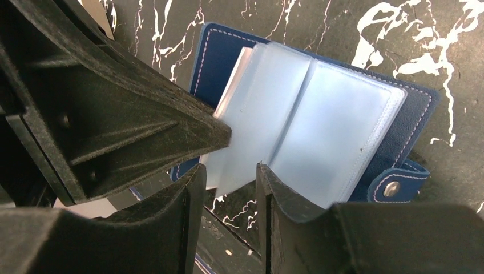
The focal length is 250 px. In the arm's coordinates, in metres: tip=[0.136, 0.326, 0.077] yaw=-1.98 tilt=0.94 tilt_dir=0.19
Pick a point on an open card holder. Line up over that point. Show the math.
Open card holder: at (342, 126)
Spot straight below the gripper: (241, 164)
Offset right in the image ≈ 0.056 m
Offset up in the image ≈ 0.026 m
Image right, in the arm's axes = (cos(yaw), sin(yaw)) = (cos(-1.98), sin(-1.98)) = (-0.398, -0.917)
Image up, in the arm's axes = (-sin(yaw), cos(yaw)) = (0.917, -0.398)
Move = offset right × image right + offset up × image up = 0.056 × (-0.398, -0.917) + 0.026 × (0.917, -0.398) = (0.002, -0.062) m
Target = tip + move = (0.136, 0.326) + (0.002, -0.062) = (0.138, 0.264) m
Length of the move = √(0.002² + (-0.062)²) = 0.062 m
Lined up to begin with (within 0.02 m)? 0.062 ≥ 0.02, so no
